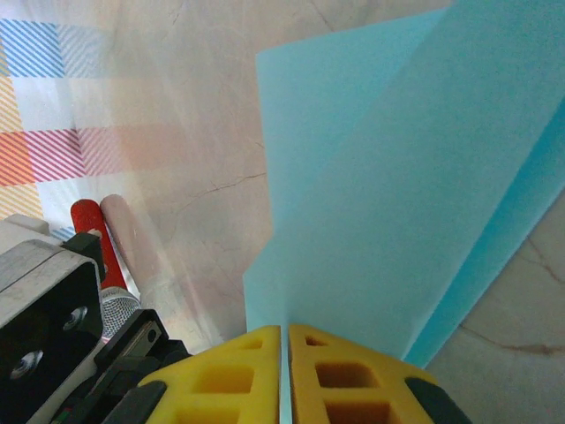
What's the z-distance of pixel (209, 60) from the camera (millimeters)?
Around 139 mm
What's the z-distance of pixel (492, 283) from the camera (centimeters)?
Around 6.4 cm
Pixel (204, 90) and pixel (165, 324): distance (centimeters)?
Around 22.1 cm
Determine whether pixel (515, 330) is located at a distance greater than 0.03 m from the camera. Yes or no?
Yes
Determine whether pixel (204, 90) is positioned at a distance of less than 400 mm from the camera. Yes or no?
Yes
